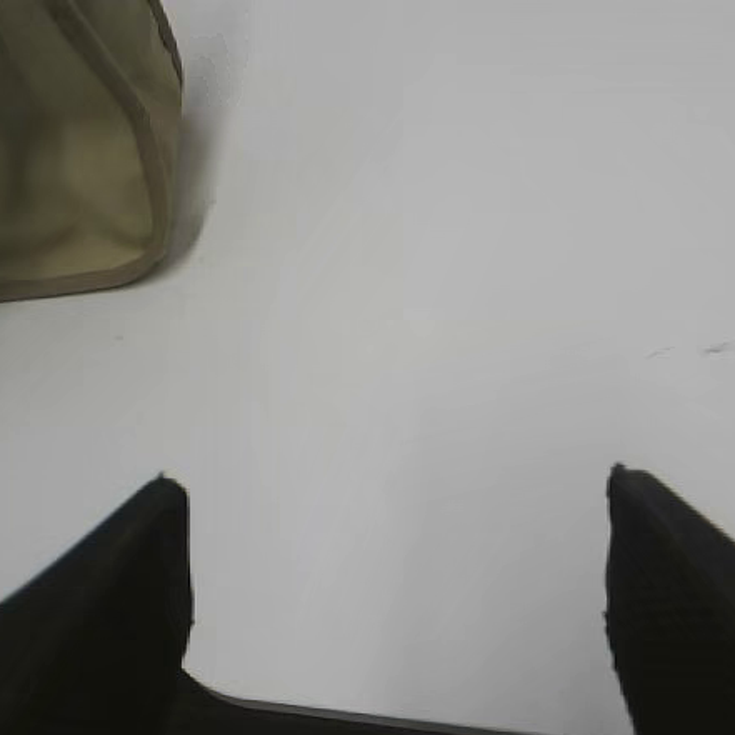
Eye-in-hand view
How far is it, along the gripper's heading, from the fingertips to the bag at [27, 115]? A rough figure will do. Roughly 12 in
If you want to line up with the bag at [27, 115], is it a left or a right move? Left
